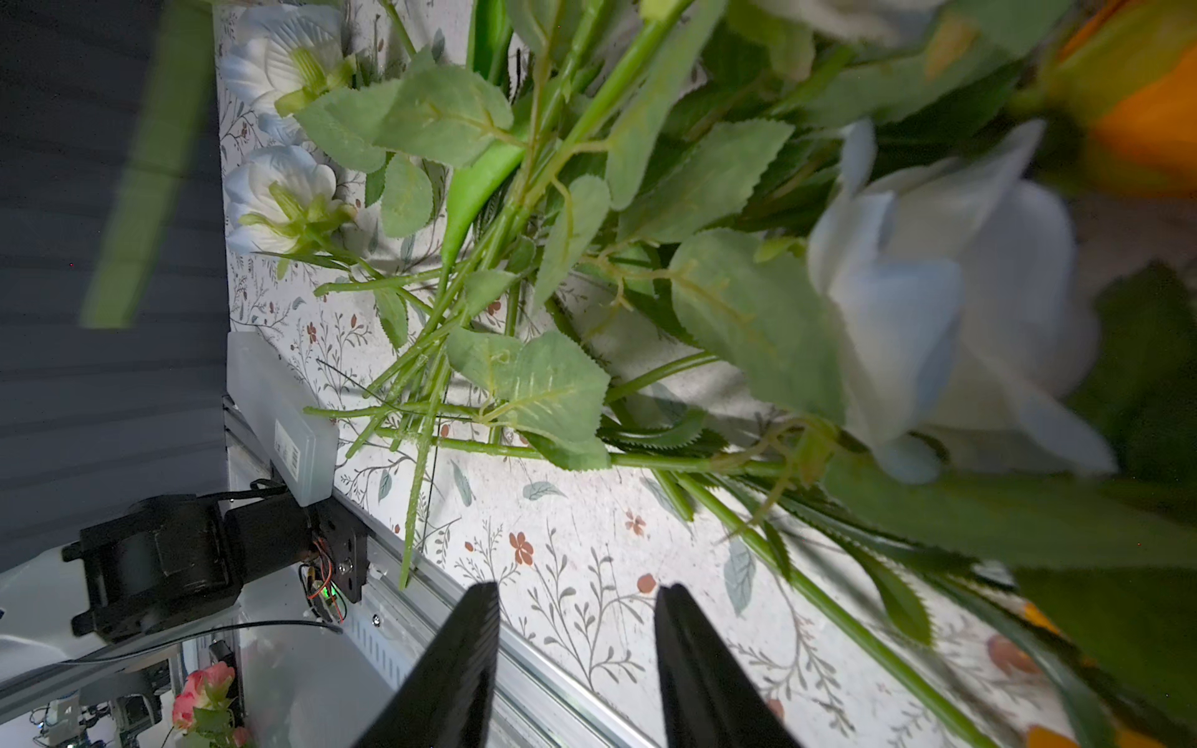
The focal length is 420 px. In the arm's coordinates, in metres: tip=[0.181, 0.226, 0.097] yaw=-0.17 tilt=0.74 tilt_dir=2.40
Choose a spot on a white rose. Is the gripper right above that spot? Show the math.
White rose: at (945, 247)
Where the gripper would land: (711, 496)
Gap right in the image ≈ 0.059 m
Gap up in the image ≈ 0.072 m
Image right, in the arm's axes = (cos(yaw), sin(yaw)) = (cos(-0.17), sin(-0.17)) = (0.986, -0.169)
Image up, in the arm's axes = (-sin(yaw), cos(yaw)) = (0.169, 0.986)
Move = gap right × image right + gap up × image up = 0.059 × (0.986, -0.169) + 0.072 × (0.169, 0.986) = (0.070, 0.061) m
Goal = tip + move = (0.181, 0.226) + (0.070, 0.061) = (0.251, 0.287) m
Length of the move = √(0.070² + 0.061²) = 0.093 m
Lined up (within 0.02 m)? 0.093 ≥ 0.02, so no
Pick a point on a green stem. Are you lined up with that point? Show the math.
Green stem: at (671, 369)
Where the gripper would land: (711, 496)
Gap right in the image ≈ -0.020 m
Gap up in the image ≈ 0.042 m
Image right, in the arm's axes = (cos(yaw), sin(yaw)) = (cos(-0.17), sin(-0.17)) = (0.986, -0.169)
Image up, in the arm's axes = (-sin(yaw), cos(yaw)) = (0.169, 0.986)
Move = gap right × image right + gap up × image up = -0.020 × (0.986, -0.169) + 0.042 × (0.169, 0.986) = (-0.013, 0.045) m
Goal = tip + move = (0.181, 0.226) + (-0.013, 0.045) = (0.168, 0.271) m
Length of the move = √((-0.013)² + 0.045²) = 0.047 m
Lined up (within 0.02 m)? 0.047 ≥ 0.02, so no
